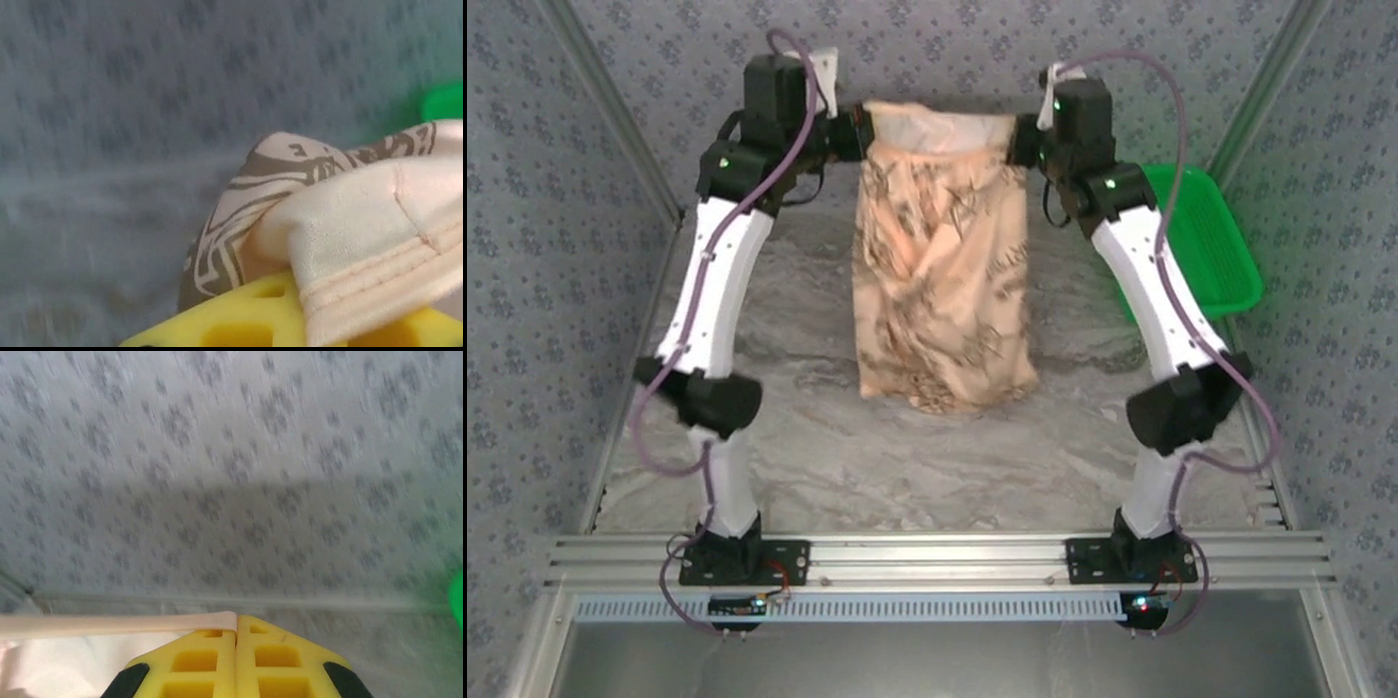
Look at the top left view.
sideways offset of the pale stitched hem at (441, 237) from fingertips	1in right
